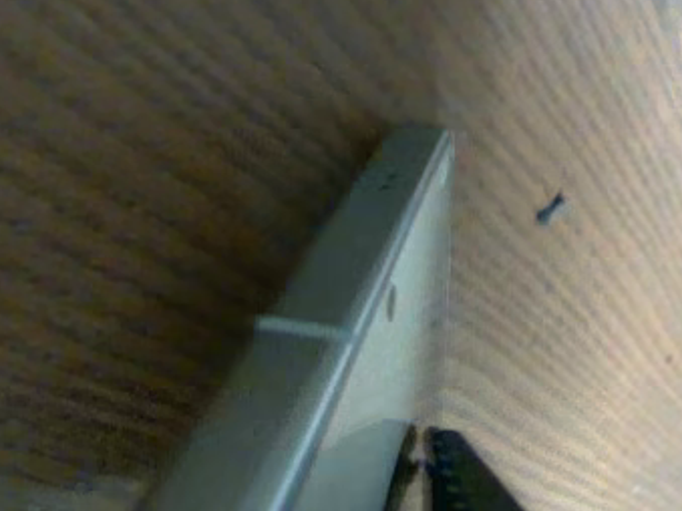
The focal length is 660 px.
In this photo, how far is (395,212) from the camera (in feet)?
0.264

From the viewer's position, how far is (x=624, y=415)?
187mm

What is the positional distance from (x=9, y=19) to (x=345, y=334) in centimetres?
4.5

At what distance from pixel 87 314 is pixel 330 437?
0.116 feet

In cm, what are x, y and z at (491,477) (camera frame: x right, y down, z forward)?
(1.8, 2.7, 7.9)

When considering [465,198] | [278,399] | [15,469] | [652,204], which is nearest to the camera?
[278,399]

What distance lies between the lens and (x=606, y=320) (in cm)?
15.7

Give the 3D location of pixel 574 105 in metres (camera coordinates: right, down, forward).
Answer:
(0.043, -0.027, 0.117)

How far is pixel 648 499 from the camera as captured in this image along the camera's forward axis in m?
0.230

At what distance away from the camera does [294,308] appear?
0.232ft

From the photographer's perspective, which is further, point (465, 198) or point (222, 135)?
point (465, 198)

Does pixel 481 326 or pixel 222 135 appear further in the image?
pixel 481 326

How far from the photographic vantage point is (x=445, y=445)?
88 mm

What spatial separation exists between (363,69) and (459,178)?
2.8cm

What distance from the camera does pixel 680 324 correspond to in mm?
186

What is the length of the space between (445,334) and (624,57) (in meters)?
0.062

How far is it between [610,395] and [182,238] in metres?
0.138

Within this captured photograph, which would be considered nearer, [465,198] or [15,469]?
[15,469]

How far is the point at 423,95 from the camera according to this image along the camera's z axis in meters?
0.096

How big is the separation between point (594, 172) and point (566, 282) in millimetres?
25

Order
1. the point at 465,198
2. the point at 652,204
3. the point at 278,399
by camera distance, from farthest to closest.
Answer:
the point at 652,204 > the point at 465,198 > the point at 278,399

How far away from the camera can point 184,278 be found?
0.085 meters

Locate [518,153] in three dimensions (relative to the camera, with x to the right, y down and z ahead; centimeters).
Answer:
(3.1, -1.8, 11.3)
